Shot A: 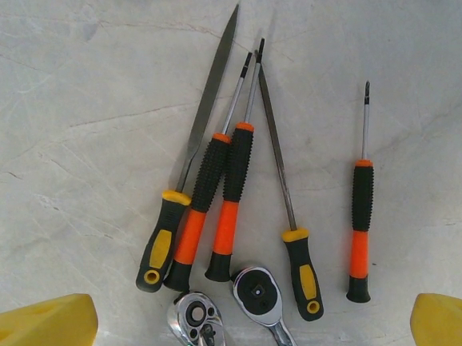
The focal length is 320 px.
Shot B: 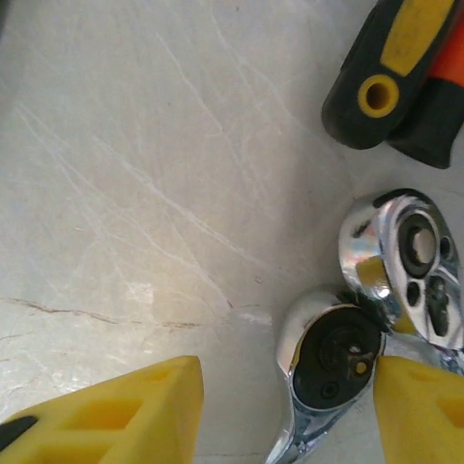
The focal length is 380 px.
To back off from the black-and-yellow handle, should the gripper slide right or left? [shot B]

left

